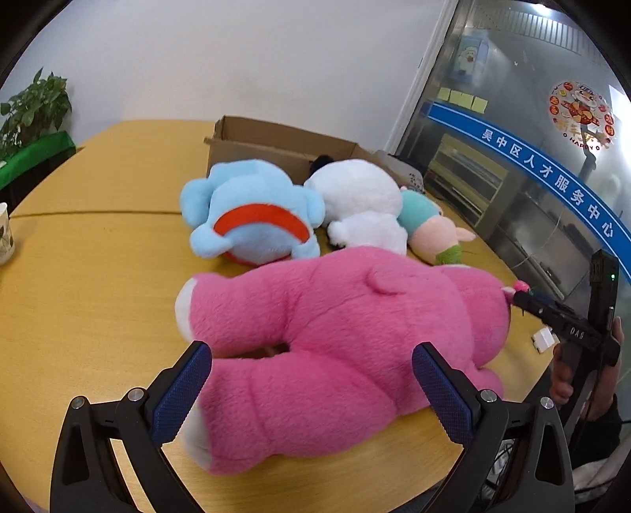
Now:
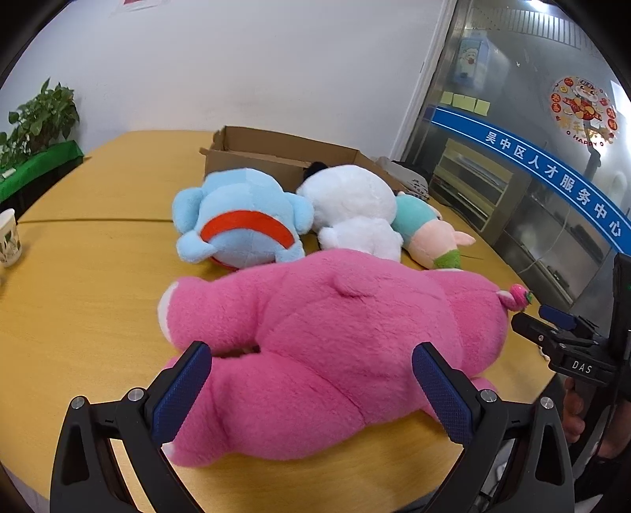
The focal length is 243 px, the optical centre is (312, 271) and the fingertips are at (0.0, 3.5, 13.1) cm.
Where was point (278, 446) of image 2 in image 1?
[322, 444]
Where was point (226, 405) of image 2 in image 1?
[269, 407]
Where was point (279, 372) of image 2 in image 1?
[320, 370]
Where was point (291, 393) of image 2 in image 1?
[334, 390]
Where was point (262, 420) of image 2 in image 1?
[308, 419]
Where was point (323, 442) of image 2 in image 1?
[364, 436]
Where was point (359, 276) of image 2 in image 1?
[393, 274]
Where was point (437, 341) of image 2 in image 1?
[458, 335]
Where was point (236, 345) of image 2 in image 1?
[262, 344]
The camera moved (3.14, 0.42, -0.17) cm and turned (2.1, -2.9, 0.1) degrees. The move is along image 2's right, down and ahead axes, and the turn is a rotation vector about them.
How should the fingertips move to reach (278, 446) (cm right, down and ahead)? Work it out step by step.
Match in image 1: (322, 444)
Lens distortion: too large to triangulate
Estimated depth ~ 11.2 cm
Right of the camera ~ -2.0 cm
Down from the camera ~ 10.0 cm
From the fingertips = (right, down, depth) - fingertips = (-2.0, 10.0, 11.2) - (0.0, 3.5, 13.1) = (-2.0, 6.5, -1.9) cm
Between the fingers? no
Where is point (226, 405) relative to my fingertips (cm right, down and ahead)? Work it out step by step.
Match in image 1: (269, 407)
Lens distortion: too large to triangulate
Estimated depth ~ 11.7 cm
Right of the camera ~ -4.9 cm
Down from the camera ~ 7.6 cm
From the fingertips = (right, down, depth) - fingertips = (-4.9, 7.6, 11.7) - (0.0, 3.5, 13.1) = (-4.9, 4.1, -1.4) cm
Between the fingers? no
